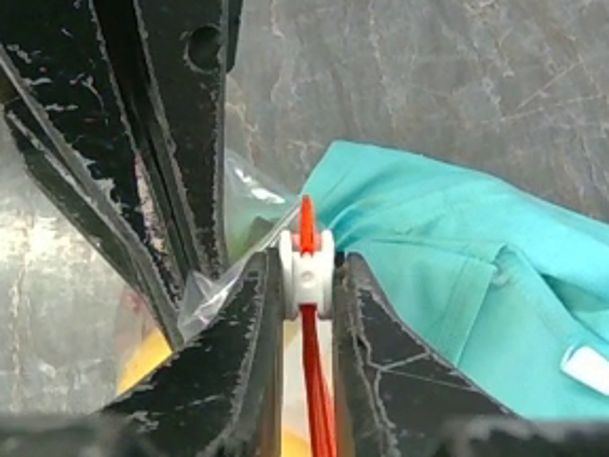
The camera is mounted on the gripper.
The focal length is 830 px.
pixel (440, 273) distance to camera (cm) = 38.4
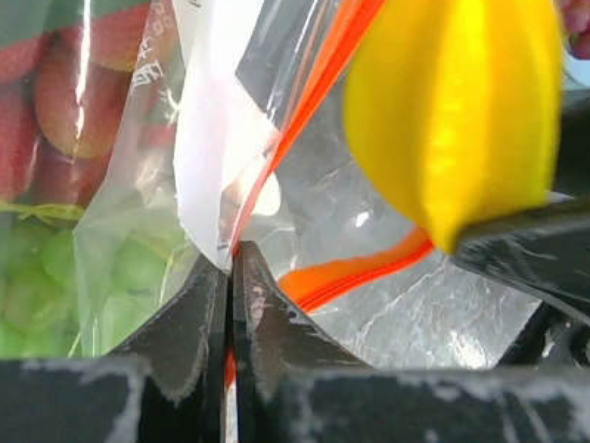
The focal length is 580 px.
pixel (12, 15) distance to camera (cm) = 15.2
